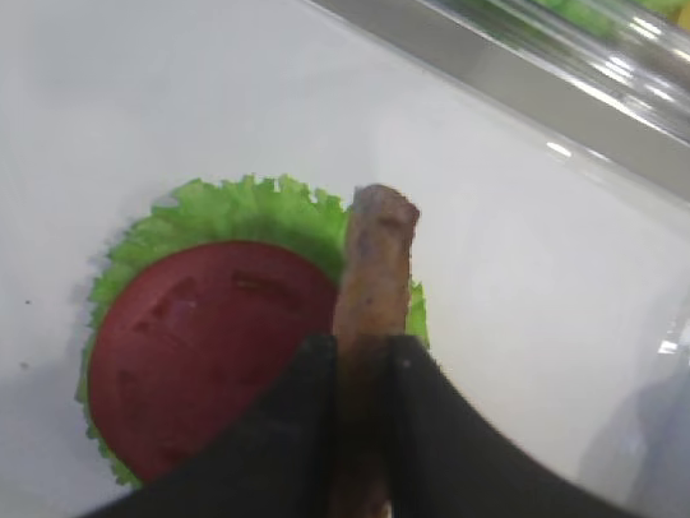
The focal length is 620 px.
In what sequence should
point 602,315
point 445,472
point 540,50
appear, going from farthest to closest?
point 602,315
point 540,50
point 445,472

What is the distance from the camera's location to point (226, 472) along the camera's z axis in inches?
2.78

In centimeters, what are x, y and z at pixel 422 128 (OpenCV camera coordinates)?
(3.0, -5.1, 24.1)

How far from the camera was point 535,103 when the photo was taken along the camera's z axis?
0.786 ft

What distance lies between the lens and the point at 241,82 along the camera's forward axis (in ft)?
0.766

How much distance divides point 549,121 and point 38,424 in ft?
0.710

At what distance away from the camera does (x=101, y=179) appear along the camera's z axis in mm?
225

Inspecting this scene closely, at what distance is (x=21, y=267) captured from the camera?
0.719ft

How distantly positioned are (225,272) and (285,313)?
23 millimetres

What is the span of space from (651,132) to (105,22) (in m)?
0.204

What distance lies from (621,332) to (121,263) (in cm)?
18.7

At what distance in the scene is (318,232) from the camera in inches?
8.27

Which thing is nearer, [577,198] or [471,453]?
[471,453]

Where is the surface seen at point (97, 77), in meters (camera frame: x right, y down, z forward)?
(-0.089, -0.065, 0.227)

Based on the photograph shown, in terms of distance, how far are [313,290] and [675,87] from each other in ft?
0.460

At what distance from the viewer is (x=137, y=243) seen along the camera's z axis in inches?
7.94

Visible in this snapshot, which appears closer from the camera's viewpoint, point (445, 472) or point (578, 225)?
point (445, 472)

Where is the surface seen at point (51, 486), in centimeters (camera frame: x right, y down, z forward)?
(-9.9, 7.7, 21.5)

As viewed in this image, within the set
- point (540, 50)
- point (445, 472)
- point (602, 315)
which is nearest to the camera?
point (445, 472)

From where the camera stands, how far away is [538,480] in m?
0.069

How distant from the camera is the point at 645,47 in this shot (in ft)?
0.664

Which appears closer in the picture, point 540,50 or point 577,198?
point 540,50

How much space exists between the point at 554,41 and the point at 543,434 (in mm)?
144
